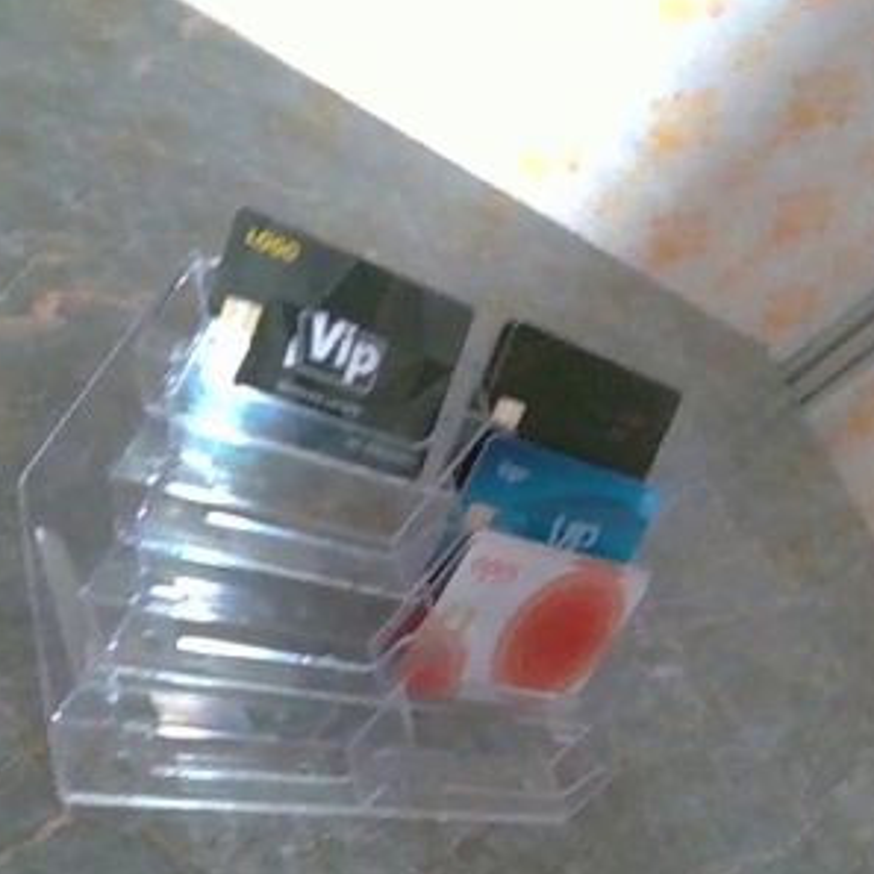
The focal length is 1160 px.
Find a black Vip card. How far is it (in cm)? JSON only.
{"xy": [354, 339], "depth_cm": 31.9}
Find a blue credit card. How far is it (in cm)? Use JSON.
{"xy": [531, 492], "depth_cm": 35.6}
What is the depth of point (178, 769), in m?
0.316
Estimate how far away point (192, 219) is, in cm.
48.7
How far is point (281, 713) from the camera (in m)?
0.352
